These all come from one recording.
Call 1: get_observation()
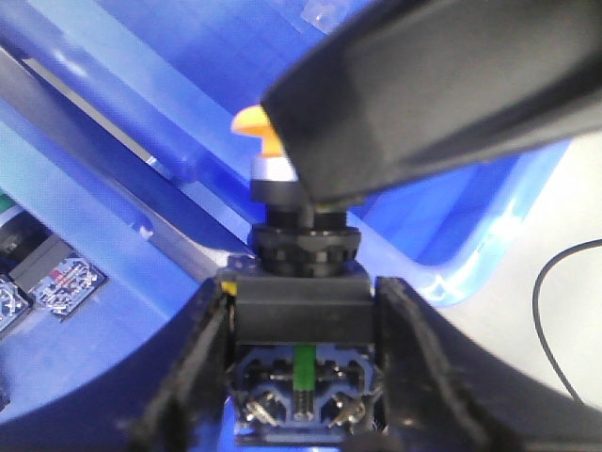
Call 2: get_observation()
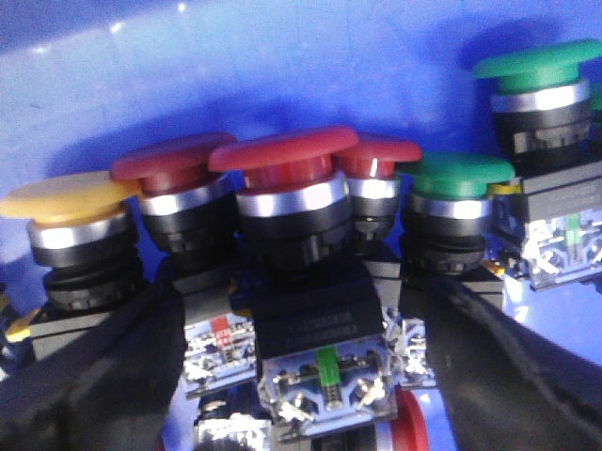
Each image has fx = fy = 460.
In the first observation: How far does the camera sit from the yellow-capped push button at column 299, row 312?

Around 10.2 cm.

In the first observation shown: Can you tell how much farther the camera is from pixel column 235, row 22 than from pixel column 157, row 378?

Around 27.9 cm.

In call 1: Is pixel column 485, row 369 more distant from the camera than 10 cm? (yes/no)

No.

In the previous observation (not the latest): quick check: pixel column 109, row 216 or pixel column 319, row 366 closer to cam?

Pixel column 319, row 366.

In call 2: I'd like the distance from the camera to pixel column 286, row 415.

Around 11.9 cm.

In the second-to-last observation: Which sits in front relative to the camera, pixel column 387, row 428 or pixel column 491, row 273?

Pixel column 387, row 428.

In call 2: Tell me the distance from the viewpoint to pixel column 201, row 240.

Around 13.7 cm.

